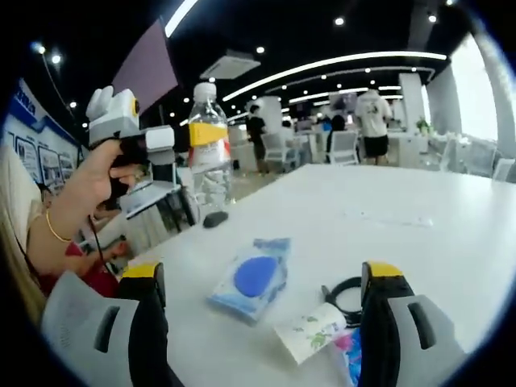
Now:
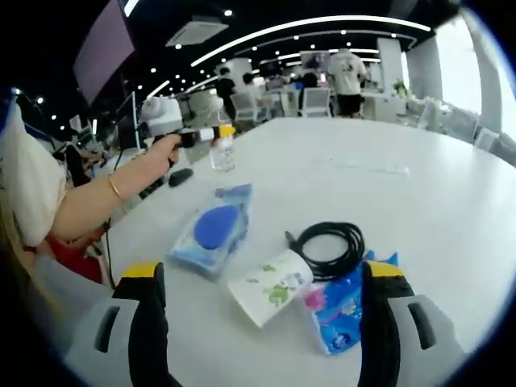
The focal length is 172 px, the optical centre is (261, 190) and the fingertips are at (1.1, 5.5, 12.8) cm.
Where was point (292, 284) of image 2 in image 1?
[329, 331]
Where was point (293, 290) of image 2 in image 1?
[330, 336]
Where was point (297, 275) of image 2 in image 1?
[334, 324]
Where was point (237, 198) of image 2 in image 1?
[275, 251]
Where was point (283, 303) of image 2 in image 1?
[320, 346]
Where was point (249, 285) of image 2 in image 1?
[295, 334]
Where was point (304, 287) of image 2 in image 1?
[338, 333]
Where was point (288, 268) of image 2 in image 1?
[328, 319]
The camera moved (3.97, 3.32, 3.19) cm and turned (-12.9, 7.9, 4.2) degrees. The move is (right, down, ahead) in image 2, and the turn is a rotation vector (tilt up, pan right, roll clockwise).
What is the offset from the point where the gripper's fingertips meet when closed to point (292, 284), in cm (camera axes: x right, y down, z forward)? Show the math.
Match in image 1: (329, 331)
Lens distortion: too large to triangulate
Depth ≈ 15.1 cm
Right of the camera ≈ 3.1 cm
Down from the camera ≈ 9.4 cm
Offset = (right, down, depth) − fingertips = (3.1, 9.4, 15.1) − (1.1, 5.5, 12.8) = (2.0, 3.9, 2.3) cm
Is that point where the fingertips would close? no
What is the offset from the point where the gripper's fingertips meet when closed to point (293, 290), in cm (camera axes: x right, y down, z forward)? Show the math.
Match in image 1: (330, 336)
Lens distortion: too large to triangulate
Depth ≈ 15.0 cm
Right of the camera ≈ 3.3 cm
Down from the camera ≈ 10.2 cm
Offset = (right, down, depth) − fingertips = (3.3, 10.2, 15.0) − (1.1, 5.5, 12.8) = (2.2, 4.7, 2.2) cm
Is that point where the fingertips would close? no
